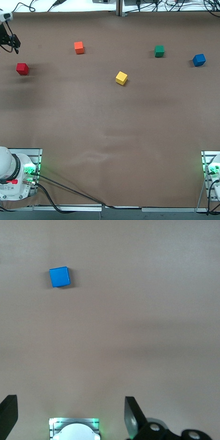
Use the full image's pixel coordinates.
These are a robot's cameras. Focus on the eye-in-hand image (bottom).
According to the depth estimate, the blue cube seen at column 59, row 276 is 19.9 inches from the camera.
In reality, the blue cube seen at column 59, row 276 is 2.1 inches wide.
